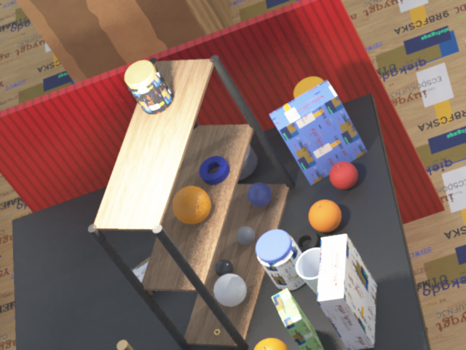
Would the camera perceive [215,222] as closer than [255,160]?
Yes

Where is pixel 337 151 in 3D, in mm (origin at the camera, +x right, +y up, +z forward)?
(240, 54, 3853)

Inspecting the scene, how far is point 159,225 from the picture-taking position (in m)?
3.354

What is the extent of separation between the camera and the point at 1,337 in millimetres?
4926

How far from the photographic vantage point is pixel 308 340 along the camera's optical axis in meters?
3.527

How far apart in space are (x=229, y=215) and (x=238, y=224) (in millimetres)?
38

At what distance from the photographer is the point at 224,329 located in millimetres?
3738

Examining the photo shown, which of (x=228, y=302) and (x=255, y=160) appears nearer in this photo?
(x=228, y=302)

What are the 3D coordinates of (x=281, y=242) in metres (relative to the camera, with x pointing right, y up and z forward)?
(0.106, -0.147, 3.666)

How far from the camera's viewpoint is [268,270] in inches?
145.09

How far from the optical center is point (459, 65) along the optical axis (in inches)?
191.61

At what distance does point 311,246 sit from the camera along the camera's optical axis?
3.767 metres

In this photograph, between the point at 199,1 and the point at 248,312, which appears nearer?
the point at 248,312

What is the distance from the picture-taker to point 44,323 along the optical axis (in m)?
3.962

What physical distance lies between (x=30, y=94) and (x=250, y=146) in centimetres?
168.7

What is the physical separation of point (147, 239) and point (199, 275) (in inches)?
18.50

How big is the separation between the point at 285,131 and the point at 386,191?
10.74 inches
